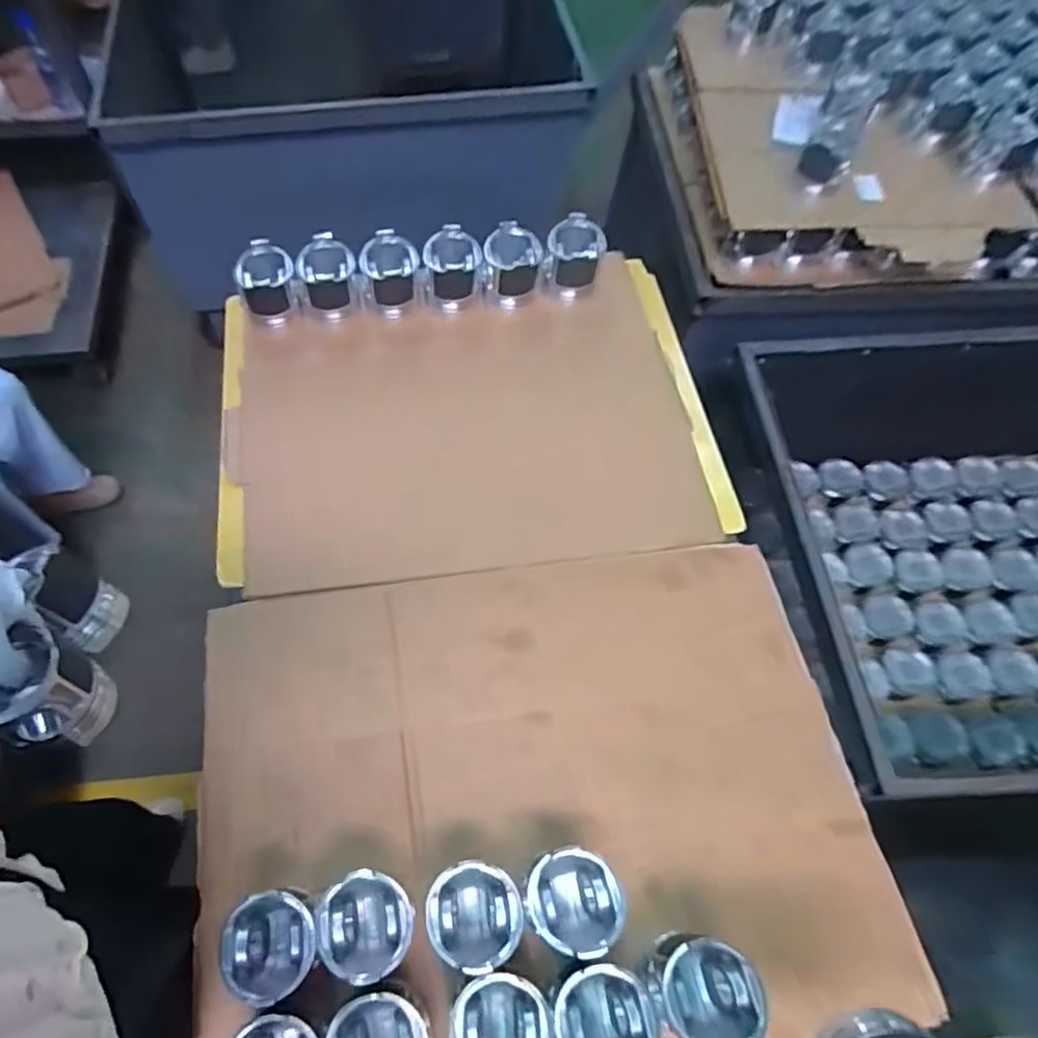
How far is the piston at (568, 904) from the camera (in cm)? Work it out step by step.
Edges: (575, 847), (575, 961)
True span ≈ 10.3 cm
Apparent span = 961 - 847 = 114 px
Focal length ≈ 600 px
Distance = focal length * true span / apparent span = 600 * 10.3 / 114 = 54.2 cm
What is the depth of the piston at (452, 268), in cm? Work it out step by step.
Edges: (452, 225), (452, 312)
True span ≈ 12.9 cm
Apparent span = 312 - 225 = 87 px
Distance = focal length * true span / apparent span = 600 * 12.9 / 87 = 89.0 cm
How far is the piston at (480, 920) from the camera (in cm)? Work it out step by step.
Edges: (474, 862), (474, 977)
True span ≈ 10.3 cm
Apparent span = 977 - 862 = 115 px
Distance = focal length * true span / apparent span = 600 * 10.3 / 115 = 53.7 cm
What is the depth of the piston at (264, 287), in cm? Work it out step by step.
Edges: (264, 239), (264, 323)
True span ≈ 12.2 cm
Apparent span = 323 - 239 = 84 px
Distance = focal length * true span / apparent span = 600 * 12.2 / 84 = 87.1 cm
